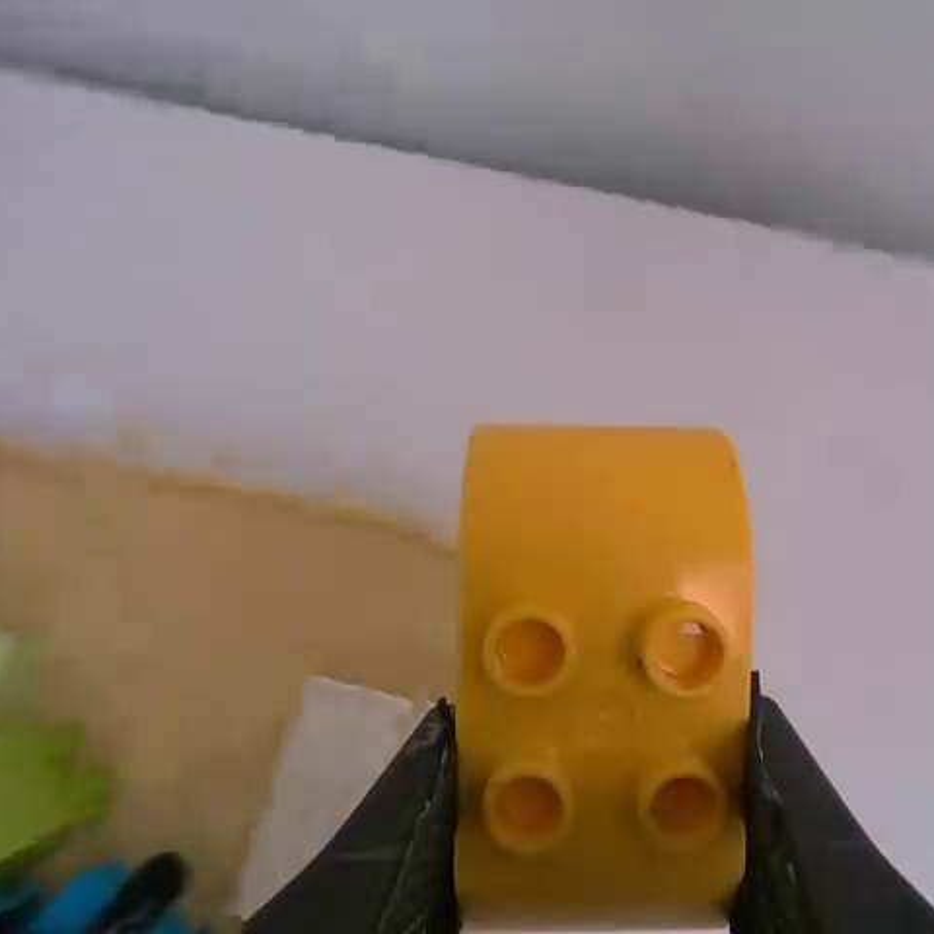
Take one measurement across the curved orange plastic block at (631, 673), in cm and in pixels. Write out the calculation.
True size ≈ 3.1 cm
Edges: (460, 673), (750, 673)
Size in pixels = 750 - 460 = 290 px
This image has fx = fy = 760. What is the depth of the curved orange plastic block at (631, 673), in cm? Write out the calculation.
Distance from the camera = focal length × true size / size in pixels = 760 × 3.1 / 290 = 8.1 cm
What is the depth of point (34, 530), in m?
0.245
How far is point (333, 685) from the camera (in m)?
0.227
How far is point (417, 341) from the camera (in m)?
0.281
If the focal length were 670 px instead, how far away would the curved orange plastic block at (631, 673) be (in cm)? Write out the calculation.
Distance from the camera = focal length × true size / size in pixels = 670 × 3.1 / 290 = 7.2 cm
